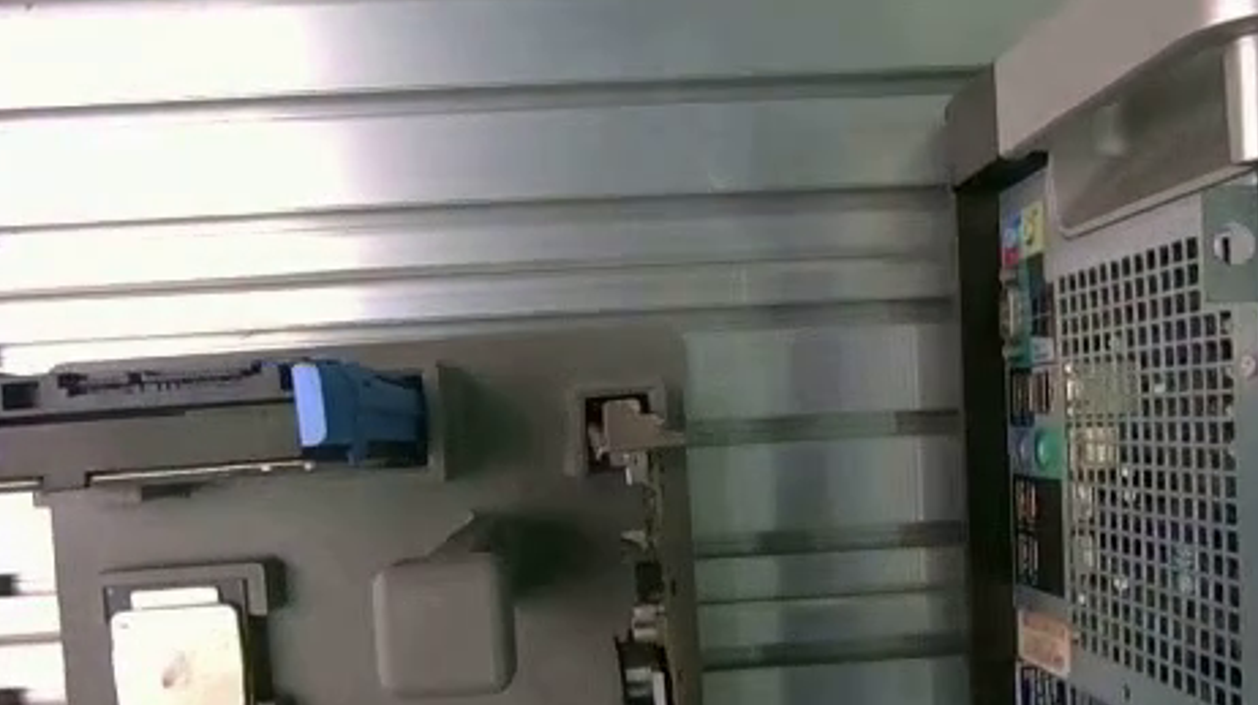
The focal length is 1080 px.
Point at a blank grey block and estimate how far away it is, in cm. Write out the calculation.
Position in the image: (442, 611)
Edges: (438, 557), (448, 696)
Apparent size = sqrt((448 - 438)**2 + (696 - 557)**2) = 139 px
Physical size ~ 3.0 cm
Distance = focal length * physical size / apparent size = 1080 * 3.0 / 139 = 23.3 cm
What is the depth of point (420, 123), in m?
0.369
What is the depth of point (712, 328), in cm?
37.5
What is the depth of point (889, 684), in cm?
38.1
